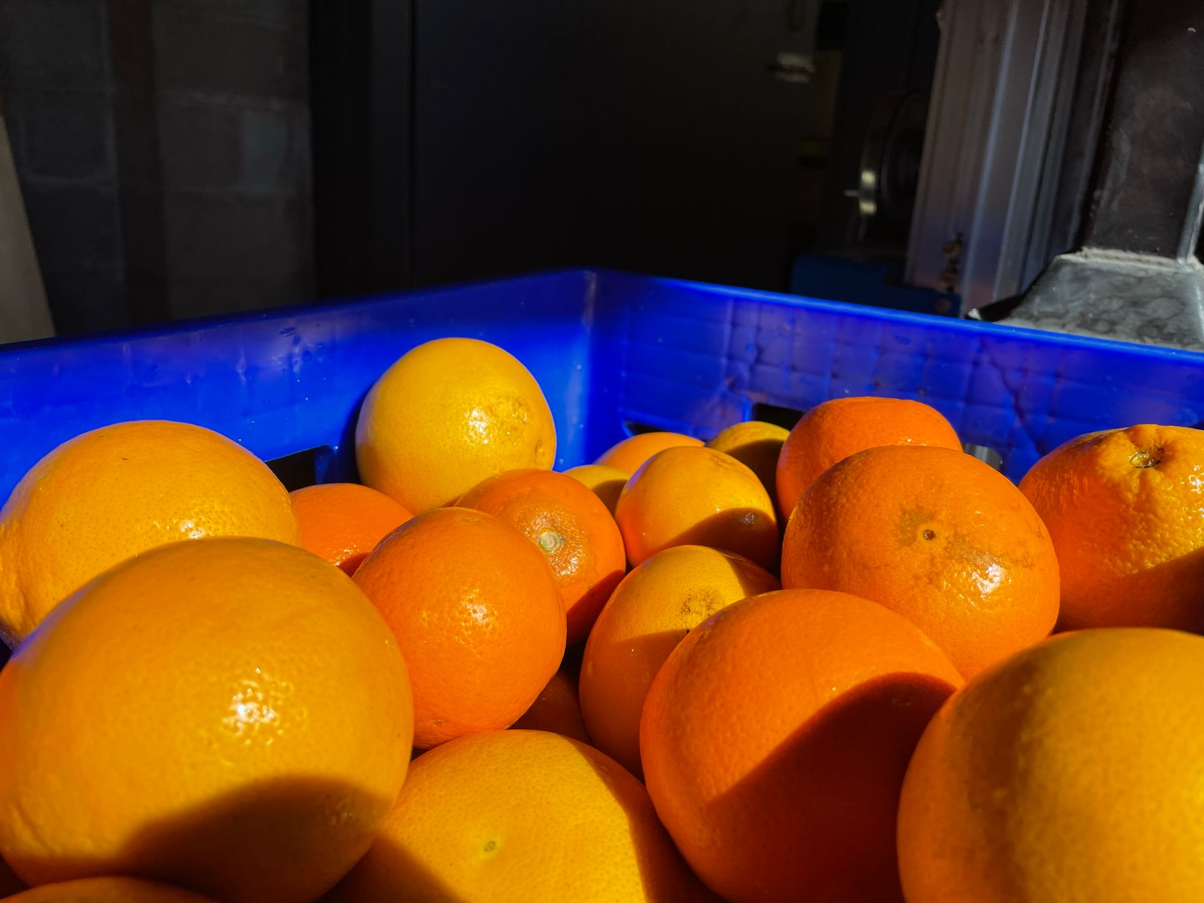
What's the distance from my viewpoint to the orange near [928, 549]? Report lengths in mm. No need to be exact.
345 millimetres
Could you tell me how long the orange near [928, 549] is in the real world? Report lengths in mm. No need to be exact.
77 millimetres
